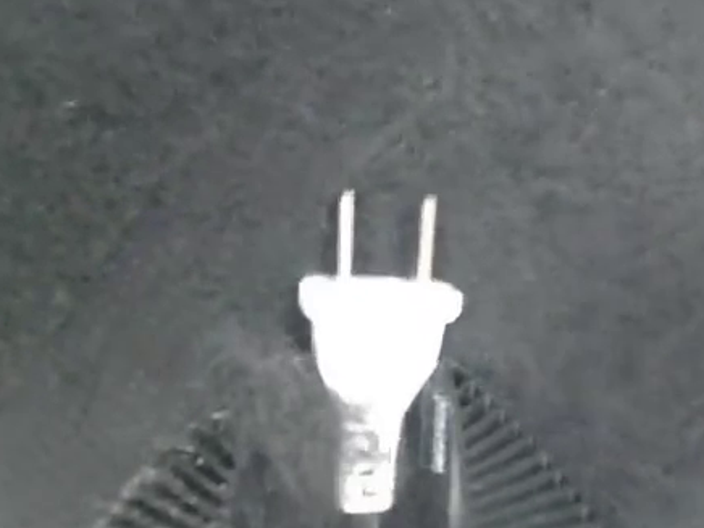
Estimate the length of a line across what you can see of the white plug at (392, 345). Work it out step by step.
True size ≈ 2.1 cm
Endpoints: (317, 361), (442, 335)
Apparent size = sqrt((442 - 317)^2 + (361 - 335)^2) = 128 px
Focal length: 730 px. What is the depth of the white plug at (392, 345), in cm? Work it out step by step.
Distance from the camera = focal length * true size / apparent size = 730 * 2.1 / 128 = 12.0 cm
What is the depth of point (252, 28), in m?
0.110
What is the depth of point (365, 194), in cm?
11.8
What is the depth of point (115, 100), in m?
0.110
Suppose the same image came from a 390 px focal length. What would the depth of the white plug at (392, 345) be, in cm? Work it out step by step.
Distance from the camera = focal length * true size / apparent size = 390 * 2.1 / 128 = 6.4 cm
